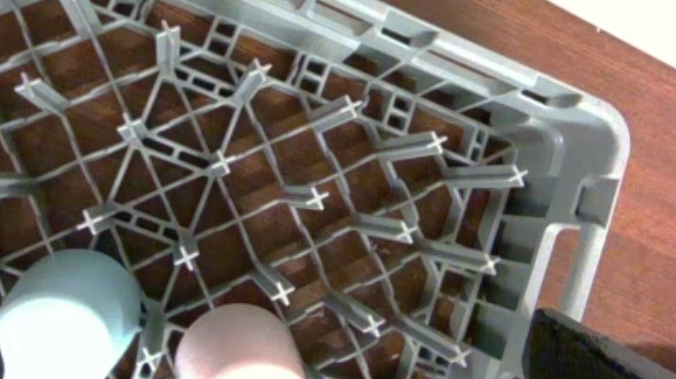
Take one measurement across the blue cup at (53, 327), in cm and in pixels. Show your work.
Physical size ≈ 6.0 cm
Edge pixels: (11, 293), (110, 372)
Size in pixels = √((110 − 11)² + (372 − 293)²) = 127 px
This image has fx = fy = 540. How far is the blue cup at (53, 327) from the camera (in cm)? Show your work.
Distance = focal length × physical size / size in pixels = 540 × 6.0 / 127 = 25.5 cm
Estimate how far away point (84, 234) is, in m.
0.342
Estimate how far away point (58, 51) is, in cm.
35.1
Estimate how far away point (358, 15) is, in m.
0.295
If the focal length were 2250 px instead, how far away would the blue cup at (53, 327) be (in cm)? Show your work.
Distance = focal length × physical size / size in pixels = 2250 × 6.0 / 127 = 106.3 cm
